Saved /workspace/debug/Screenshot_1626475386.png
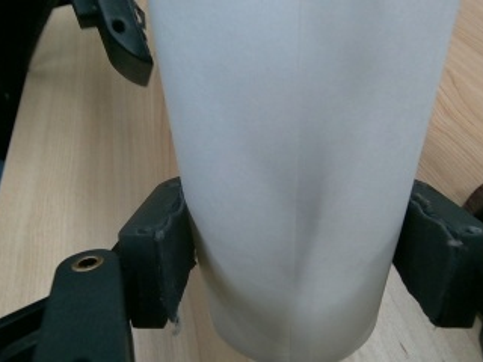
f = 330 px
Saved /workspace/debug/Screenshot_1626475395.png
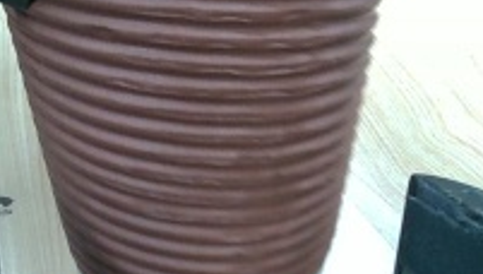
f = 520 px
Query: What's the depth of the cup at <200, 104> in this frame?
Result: 82 mm
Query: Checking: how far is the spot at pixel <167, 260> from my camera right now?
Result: 96 mm
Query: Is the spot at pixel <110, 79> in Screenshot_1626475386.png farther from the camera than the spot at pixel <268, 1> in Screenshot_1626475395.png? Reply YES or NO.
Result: YES
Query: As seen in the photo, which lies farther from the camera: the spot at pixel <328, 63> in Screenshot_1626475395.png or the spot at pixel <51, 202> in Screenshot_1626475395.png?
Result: the spot at pixel <51, 202> in Screenshot_1626475395.png
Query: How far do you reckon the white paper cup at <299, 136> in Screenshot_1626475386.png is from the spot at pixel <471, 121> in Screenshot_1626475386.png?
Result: 229 mm
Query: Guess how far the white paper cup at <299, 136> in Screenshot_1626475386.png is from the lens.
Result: 54 mm
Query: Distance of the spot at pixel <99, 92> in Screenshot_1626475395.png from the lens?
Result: 83 mm
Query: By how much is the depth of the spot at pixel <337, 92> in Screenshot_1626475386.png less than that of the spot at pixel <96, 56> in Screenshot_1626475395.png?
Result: 30 mm
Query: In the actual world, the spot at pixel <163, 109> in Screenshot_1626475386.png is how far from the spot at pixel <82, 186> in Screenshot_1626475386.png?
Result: 85 mm
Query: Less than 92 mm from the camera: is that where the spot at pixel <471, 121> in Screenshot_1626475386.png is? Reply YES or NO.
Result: NO
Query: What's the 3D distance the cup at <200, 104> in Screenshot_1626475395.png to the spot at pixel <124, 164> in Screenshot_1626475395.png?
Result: 17 mm
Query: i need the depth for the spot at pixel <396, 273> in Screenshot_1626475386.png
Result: 166 mm
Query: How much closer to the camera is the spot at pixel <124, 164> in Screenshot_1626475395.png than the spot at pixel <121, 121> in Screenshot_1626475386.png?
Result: 178 mm
